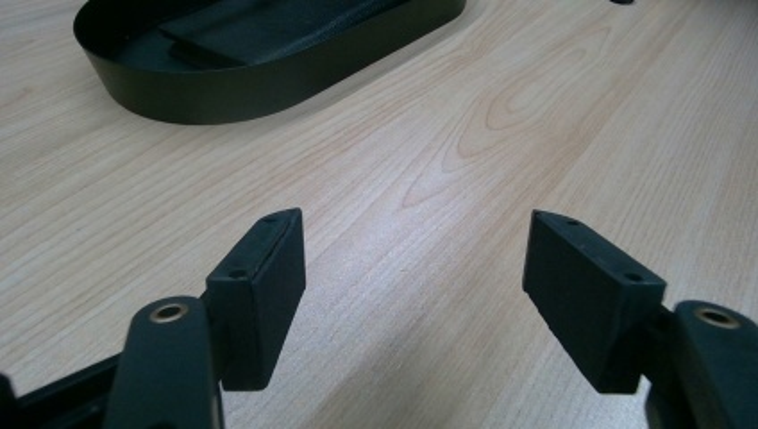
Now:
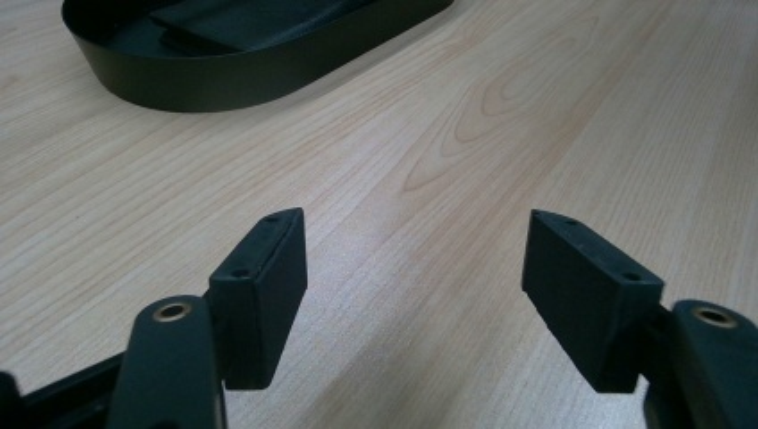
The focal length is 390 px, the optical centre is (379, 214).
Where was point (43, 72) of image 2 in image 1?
[56, 84]
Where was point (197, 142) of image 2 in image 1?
[199, 154]
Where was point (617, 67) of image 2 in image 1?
[628, 79]
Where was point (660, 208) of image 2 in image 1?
[668, 228]
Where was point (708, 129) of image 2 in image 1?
[723, 145]
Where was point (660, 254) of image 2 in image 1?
[667, 277]
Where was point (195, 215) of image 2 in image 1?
[193, 229]
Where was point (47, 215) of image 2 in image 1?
[50, 226]
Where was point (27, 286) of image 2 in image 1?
[26, 298]
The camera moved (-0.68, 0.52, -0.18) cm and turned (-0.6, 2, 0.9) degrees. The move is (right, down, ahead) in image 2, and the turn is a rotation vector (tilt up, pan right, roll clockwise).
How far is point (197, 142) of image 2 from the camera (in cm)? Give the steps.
In image 1: (199, 154)
Lens distortion: small
With the camera's turn undone = (199, 154) rotated by (0.6, -2, -0.9) degrees = (181, 152)
Shift in x = 181 - 197 = -16 px
Pixels from centre = 181 - 379 = -198 px
Depth = (focal length × move right - pixels from centre × move ahead) / shift = (390 × (-0.68) - (-198) × (-0.18)) / (-16) = (-265.2 - 35.64) / (-16) = -300.84 / (-16) = 18.8 cm
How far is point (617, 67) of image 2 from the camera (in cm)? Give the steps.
In image 1: (628, 79)
Lens distortion: small
With the camera's turn undone = (628, 79) rotated by (0.6, -2, -0.9) degrees = (608, 74)
Shift in x = 608 - 617 = -9 px, too small to triangulate
Depth by eye ≈ 25.6 cm
